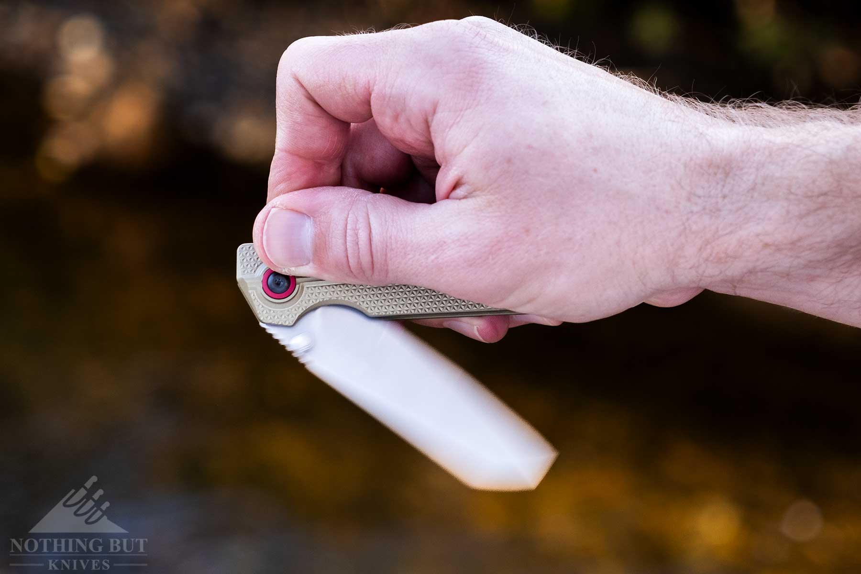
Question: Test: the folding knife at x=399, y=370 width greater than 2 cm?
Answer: yes

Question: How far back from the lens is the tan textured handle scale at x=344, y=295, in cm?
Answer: about 24.6 cm

